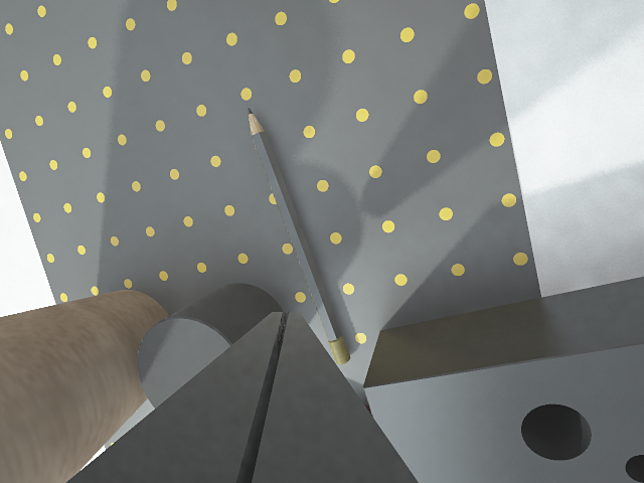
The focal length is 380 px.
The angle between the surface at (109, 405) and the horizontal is 83 degrees.
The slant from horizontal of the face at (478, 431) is 0 degrees.
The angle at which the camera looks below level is 71 degrees.
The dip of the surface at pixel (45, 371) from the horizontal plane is 84 degrees.
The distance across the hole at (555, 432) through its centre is 22 millimeters.
